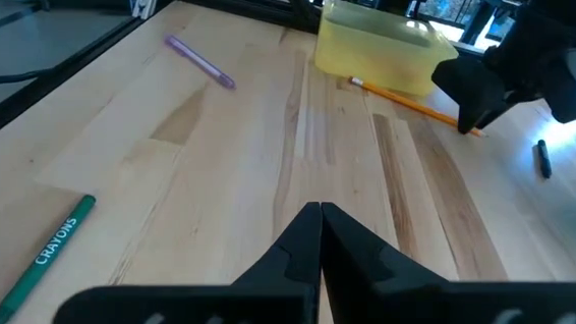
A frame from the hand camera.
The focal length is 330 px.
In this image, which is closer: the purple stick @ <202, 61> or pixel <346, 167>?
pixel <346, 167>

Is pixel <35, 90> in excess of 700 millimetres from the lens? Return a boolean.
false

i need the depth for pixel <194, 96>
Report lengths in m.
0.34 metres

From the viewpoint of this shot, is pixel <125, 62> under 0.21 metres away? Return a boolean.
false

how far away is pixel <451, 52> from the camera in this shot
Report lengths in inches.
16 inches

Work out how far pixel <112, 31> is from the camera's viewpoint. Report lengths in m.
0.41 metres

